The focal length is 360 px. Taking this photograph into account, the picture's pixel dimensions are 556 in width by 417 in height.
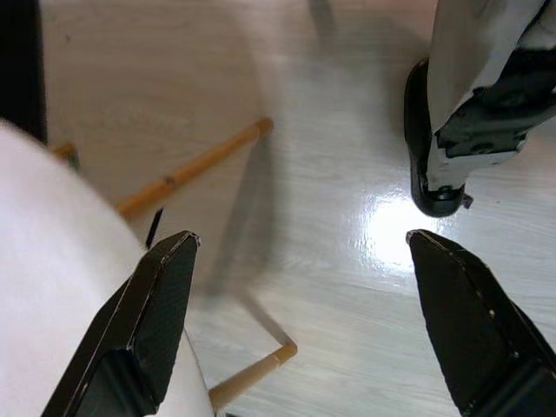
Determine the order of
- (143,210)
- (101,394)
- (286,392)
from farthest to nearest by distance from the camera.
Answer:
(286,392) → (143,210) → (101,394)

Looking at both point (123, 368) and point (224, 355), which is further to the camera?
point (224, 355)

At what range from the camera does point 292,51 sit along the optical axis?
1.619 ft

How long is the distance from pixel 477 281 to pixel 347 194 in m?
0.453

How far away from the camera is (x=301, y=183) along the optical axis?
1.777 ft

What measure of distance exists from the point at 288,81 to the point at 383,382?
503 mm

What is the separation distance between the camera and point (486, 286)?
7.7 cm

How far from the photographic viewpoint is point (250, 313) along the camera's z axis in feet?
2.042

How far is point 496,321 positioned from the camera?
0.070 m

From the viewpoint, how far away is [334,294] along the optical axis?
0.571m

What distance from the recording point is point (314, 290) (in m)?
0.578

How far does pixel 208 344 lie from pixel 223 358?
0.128ft

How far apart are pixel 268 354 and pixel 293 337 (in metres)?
0.062

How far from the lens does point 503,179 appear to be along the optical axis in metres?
0.459

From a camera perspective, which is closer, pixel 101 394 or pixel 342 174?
pixel 101 394

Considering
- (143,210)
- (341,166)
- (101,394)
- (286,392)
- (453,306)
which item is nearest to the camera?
(101,394)

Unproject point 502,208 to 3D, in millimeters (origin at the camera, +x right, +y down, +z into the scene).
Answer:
(292, 2, 467)

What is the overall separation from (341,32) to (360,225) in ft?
0.884

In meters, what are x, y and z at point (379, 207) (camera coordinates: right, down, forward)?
(0.143, 0.000, 0.520)

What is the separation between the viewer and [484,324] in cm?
7.3

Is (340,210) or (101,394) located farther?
(340,210)

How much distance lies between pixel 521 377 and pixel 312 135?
47.5 cm

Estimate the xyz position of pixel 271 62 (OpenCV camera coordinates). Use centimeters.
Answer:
(-1.5, -20.7, 50.7)
